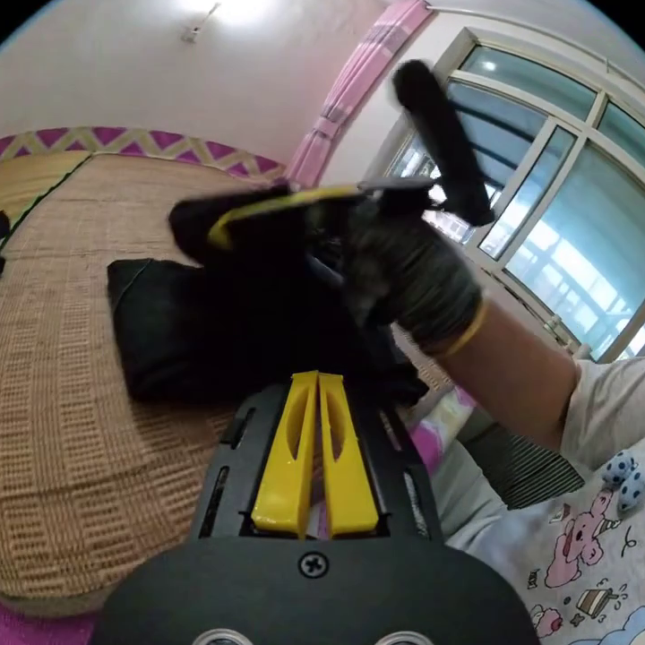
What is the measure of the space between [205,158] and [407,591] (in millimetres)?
2443

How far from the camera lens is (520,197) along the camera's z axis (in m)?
1.251

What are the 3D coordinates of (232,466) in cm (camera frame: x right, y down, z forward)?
(-2.9, 4.4, 6.7)

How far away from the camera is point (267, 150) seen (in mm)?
1997

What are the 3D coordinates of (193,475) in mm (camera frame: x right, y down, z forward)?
(-99, 111, 151)

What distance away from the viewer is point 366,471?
68 mm

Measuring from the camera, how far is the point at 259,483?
6.4 centimetres

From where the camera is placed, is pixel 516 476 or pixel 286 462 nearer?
pixel 286 462

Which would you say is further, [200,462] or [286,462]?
[200,462]

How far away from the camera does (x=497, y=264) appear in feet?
4.448

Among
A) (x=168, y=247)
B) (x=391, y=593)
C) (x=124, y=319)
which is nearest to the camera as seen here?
(x=391, y=593)

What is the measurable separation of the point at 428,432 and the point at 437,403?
92mm

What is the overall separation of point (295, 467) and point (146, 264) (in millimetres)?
390

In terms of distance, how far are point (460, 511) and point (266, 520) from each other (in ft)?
2.054

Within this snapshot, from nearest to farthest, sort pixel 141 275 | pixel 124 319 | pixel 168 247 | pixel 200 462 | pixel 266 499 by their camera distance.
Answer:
pixel 266 499, pixel 200 462, pixel 124 319, pixel 141 275, pixel 168 247

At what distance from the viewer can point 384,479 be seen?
0.064 m

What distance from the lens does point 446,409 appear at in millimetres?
443

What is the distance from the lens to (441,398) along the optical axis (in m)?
0.465

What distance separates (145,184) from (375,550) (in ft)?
3.729

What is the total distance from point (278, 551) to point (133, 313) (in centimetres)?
29.2

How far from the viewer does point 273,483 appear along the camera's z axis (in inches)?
2.48

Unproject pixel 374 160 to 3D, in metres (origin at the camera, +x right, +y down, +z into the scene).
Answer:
(0.383, -1.240, 1.712)
